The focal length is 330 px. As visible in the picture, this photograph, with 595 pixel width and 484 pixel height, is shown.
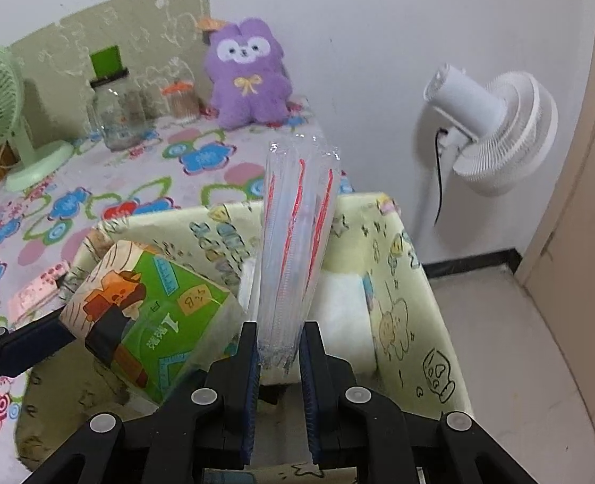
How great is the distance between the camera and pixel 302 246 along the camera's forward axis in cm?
12.6

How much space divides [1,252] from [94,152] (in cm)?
27.0

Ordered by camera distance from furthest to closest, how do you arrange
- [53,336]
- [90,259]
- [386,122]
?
[386,122] > [90,259] > [53,336]

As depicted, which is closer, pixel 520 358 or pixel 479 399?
pixel 479 399

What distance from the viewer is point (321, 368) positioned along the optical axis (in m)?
0.090

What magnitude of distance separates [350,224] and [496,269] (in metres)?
1.281

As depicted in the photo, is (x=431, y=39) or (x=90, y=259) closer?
(x=90, y=259)

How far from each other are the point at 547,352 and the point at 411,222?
2.427ft

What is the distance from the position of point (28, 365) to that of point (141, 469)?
0.089 metres

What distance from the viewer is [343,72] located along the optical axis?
2.021 ft

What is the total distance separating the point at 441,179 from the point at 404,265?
22.29 inches

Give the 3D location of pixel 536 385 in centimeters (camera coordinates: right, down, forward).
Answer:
(82.1, 47.3, 81.0)

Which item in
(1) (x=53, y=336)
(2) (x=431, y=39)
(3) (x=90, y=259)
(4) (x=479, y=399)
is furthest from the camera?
(4) (x=479, y=399)

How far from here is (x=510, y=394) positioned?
810mm

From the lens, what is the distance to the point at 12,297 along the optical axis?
265mm

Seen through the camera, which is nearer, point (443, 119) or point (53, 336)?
point (53, 336)

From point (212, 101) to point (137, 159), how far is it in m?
0.161

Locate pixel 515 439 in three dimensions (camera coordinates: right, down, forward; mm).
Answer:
(677, 589, 695)

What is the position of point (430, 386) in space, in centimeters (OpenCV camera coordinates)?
(5.7, 6.0, 12.1)

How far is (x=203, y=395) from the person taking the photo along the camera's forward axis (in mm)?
74

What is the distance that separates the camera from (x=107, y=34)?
46.7cm

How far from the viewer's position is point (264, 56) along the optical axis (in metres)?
0.484

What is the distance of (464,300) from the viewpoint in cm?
109.7
